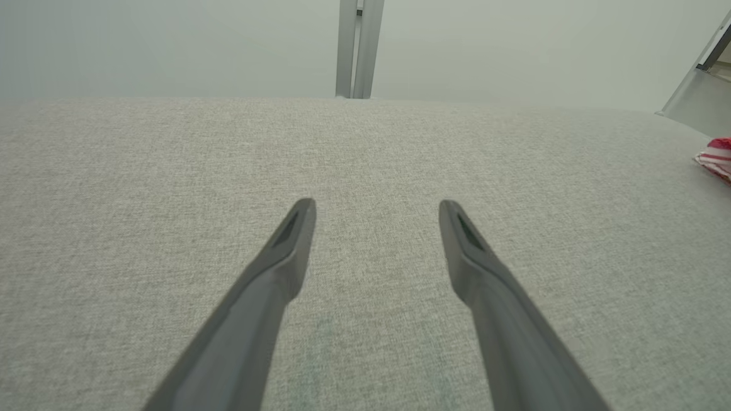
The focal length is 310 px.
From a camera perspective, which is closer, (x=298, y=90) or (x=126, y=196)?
(x=126, y=196)

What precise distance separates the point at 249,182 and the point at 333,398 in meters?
0.140

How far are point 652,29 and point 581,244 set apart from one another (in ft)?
2.892

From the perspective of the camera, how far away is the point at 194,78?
56.8 cm

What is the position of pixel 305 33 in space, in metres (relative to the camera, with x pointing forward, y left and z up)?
(0.556, 0.113, 0.324)

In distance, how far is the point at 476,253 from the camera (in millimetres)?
79

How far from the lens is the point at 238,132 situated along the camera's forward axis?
0.254m

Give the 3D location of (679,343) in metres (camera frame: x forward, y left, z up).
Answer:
(0.158, -0.171, -0.076)

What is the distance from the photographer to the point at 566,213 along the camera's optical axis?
221 millimetres

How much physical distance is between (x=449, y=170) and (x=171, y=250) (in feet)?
0.647

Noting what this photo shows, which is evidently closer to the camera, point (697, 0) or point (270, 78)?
point (270, 78)

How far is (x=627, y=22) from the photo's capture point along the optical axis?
66.7 centimetres

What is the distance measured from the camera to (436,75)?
65.8cm

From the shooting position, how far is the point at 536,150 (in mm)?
290

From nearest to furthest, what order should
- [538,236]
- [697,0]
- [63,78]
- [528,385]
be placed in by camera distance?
1. [528,385]
2. [538,236]
3. [63,78]
4. [697,0]

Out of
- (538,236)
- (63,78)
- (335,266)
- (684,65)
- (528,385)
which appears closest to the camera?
(528,385)

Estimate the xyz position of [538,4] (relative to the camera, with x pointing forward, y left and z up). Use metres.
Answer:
(0.600, -0.360, 0.419)

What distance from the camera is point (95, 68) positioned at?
1.705ft

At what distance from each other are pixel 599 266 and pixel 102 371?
0.262 meters

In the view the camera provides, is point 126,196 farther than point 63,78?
No

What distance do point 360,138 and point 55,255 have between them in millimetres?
212

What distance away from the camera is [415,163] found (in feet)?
0.807

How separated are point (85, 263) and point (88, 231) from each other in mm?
23
